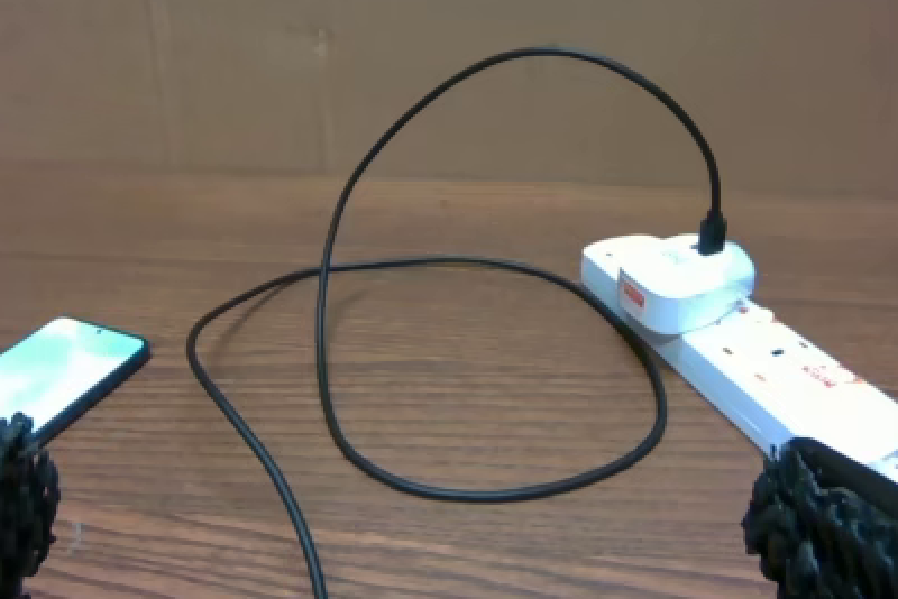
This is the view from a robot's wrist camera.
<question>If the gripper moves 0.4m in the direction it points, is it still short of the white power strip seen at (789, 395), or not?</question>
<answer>Nope</answer>
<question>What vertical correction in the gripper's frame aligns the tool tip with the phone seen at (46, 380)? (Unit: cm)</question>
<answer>Down: 17.4cm</answer>
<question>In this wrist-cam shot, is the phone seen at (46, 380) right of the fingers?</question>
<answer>Nope</answer>
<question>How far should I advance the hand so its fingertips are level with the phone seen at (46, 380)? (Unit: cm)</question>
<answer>~24.0cm</answer>
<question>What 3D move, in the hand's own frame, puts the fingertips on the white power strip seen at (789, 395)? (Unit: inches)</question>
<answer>Right: 6.8in, then down: 6.0in, then forward: 8.0in</answer>
